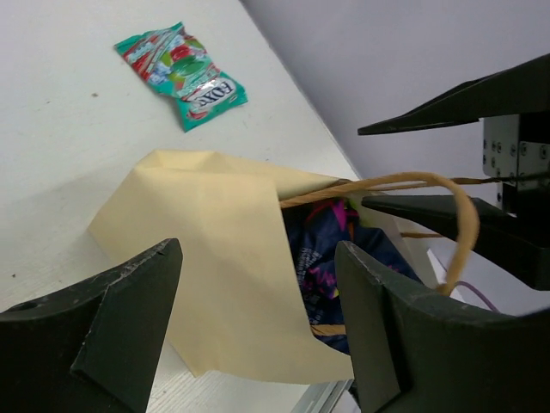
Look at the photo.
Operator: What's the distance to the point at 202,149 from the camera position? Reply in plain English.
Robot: The distance between the camera and the point at 202,149 comes out to 499 mm.
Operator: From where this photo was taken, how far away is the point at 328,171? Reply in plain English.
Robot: The camera sees the point at 328,171 at a depth of 650 mm.
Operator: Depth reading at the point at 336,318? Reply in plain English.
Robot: The point at 336,318 is at a depth of 237 mm.
